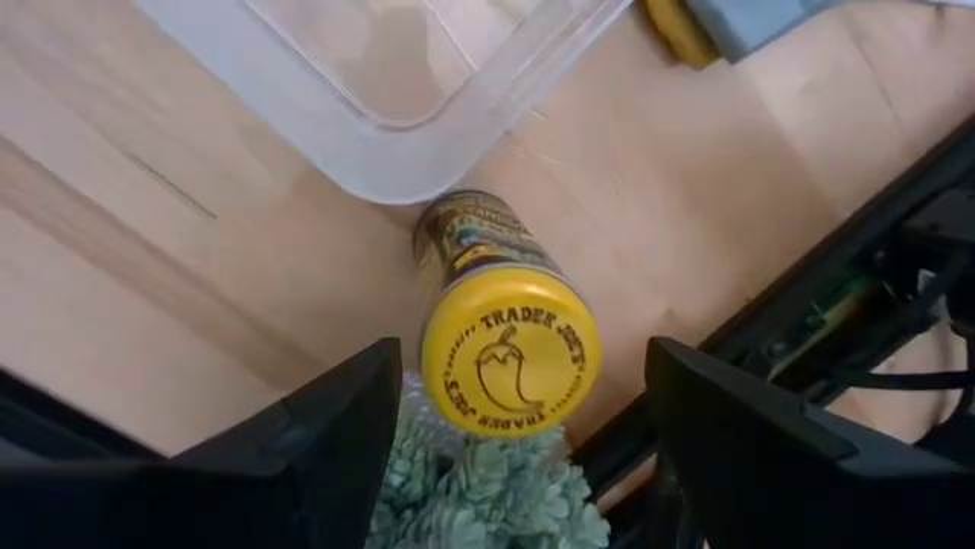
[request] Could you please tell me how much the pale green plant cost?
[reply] I'm sorry, but the plant's price can't be told from this photo.
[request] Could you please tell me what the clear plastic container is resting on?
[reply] A light wooden surface
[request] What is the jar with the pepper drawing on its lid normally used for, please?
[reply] Seasoning food
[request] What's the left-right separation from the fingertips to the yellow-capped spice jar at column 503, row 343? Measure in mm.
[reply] left 6 mm
